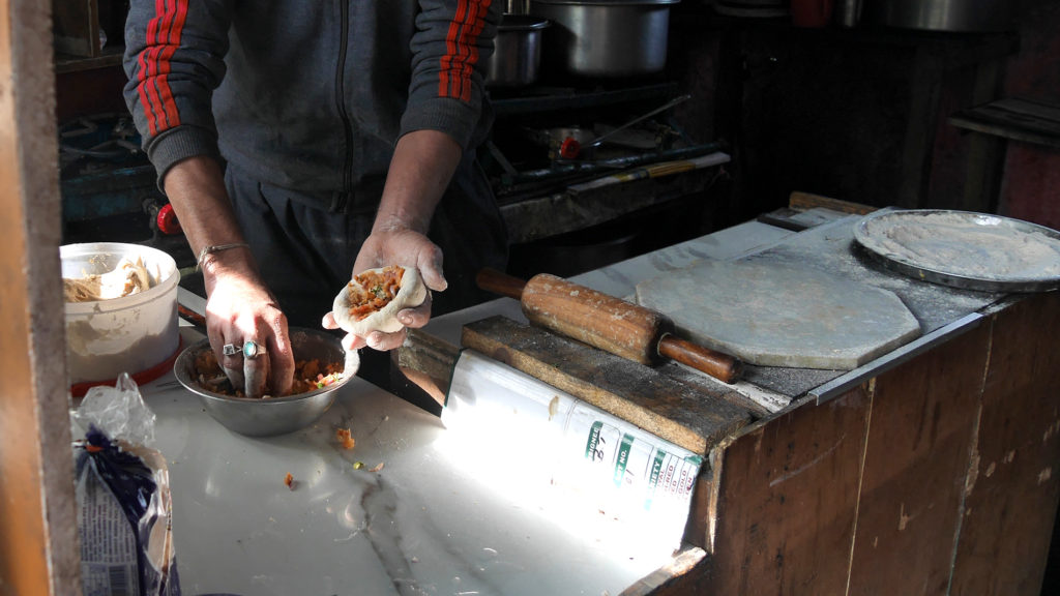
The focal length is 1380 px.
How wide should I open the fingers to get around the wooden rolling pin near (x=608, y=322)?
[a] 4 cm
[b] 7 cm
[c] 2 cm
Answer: [b] 7 cm
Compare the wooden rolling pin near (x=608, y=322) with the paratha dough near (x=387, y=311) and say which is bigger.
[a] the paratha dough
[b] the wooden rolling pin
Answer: [b] the wooden rolling pin
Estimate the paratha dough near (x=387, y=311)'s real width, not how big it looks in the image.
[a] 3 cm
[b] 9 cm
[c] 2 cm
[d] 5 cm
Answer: [b] 9 cm
